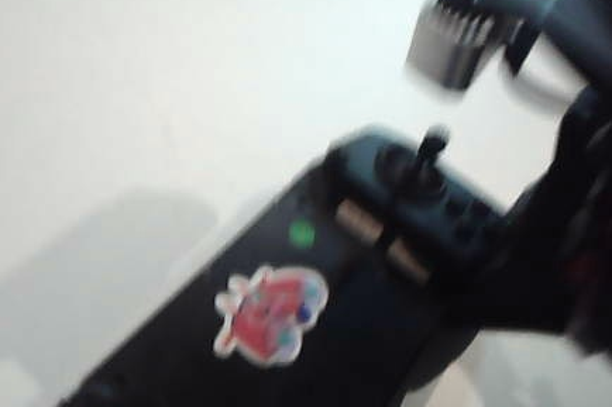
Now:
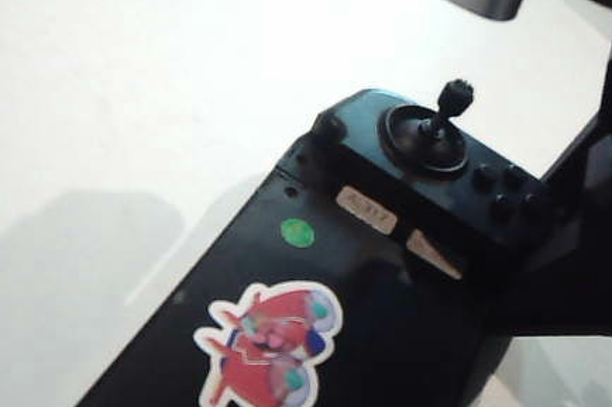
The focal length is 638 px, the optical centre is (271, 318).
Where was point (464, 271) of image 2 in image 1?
[431, 274]
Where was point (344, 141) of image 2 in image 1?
[348, 166]
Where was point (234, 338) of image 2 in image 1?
[244, 304]
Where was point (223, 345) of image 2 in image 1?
[235, 308]
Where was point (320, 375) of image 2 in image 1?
[303, 338]
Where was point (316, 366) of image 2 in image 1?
[302, 331]
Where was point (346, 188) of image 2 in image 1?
[346, 200]
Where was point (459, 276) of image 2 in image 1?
[427, 278]
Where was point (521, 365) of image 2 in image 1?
[481, 359]
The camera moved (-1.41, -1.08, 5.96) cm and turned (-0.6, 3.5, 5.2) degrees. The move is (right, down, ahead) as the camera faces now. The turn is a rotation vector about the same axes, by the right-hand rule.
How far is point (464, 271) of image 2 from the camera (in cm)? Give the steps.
In image 1: (431, 274)
Lens distortion: small
Corrected for the turn = (431, 274) rotated by (0.6, -3.5, -5.2) degrees = (385, 256)
Parallax in x = 385 - 464 = -79 px
Pixels from centre = 385 - 271 = 114 px
Depth = (focal length × move right - pixels from centre × move ahead) / parallax = (638 × (-1.41) - 114 × 5.96) / (-79) = (-899.58 - 679.44) / (-79) = -1579.02 / (-79) = 20.0 cm
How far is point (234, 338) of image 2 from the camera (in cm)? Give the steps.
In image 1: (244, 304)
Lens distortion: small
Corrected for the turn = (244, 304) rotated by (0.6, -3.5, -5.2) degrees = (203, 302)
Parallax in y = 302 - 338 = -36 px
Pixels from centre = 302 - 318 = -16 px
Depth = (focal length × move down - pixels from centre × move ahead) / parallax = (638 × (-1.08) - (-16) × 5.96) / (-36) = (-689.04 - (-95.36)) / (-36) = -593.68 / (-36) = 16.5 cm
